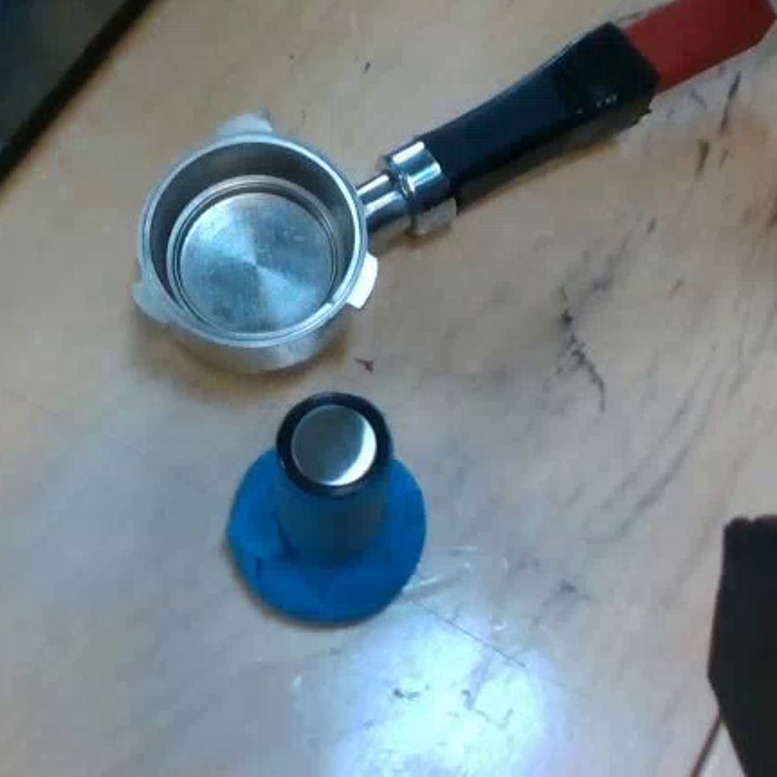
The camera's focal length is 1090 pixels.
To tow the dark handle toward the nearer side edge of the picture, do you pull it right? -> Yes.
If this photo were rotated 90 degrees counterclockwise, would the dark handle end up below or above the blue tamper? -> Above.
